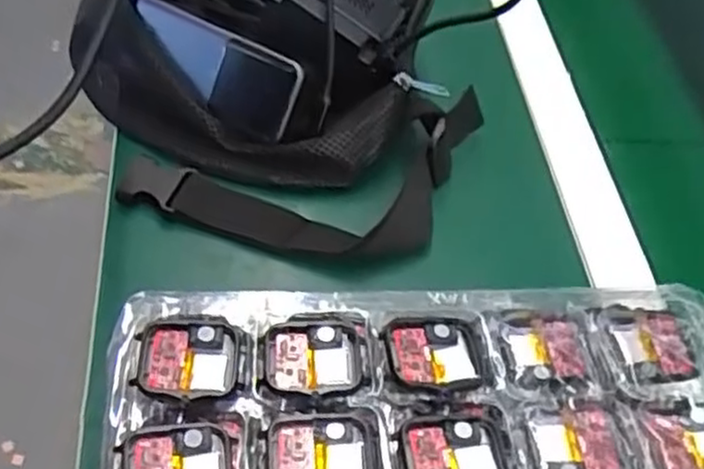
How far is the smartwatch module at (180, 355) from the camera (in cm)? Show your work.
Opposite edges: (139, 361), (236, 361)
True span ≈ 4.3 cm
Span in the image = 236 − 139 = 97 px
Focal length ≈ 730 px
Distance = focal length × true span / span in the image = 730 × 4.3 / 97 = 32.4 cm
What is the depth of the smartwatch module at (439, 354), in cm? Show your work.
Opposite edges: (388, 354), (476, 354)
True span ≈ 4.0 cm
Span in the image = 476 − 388 = 88 px
Distance = focal length × true span / span in the image = 730 × 4.0 / 88 = 33.2 cm
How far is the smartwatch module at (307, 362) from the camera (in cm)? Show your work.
Opposite edges: (263, 360), (362, 360)
True span ≈ 4.5 cm
Span in the image = 362 − 263 = 99 px
Distance = focal length × true span / span in the image = 730 × 4.5 / 99 = 33.2 cm
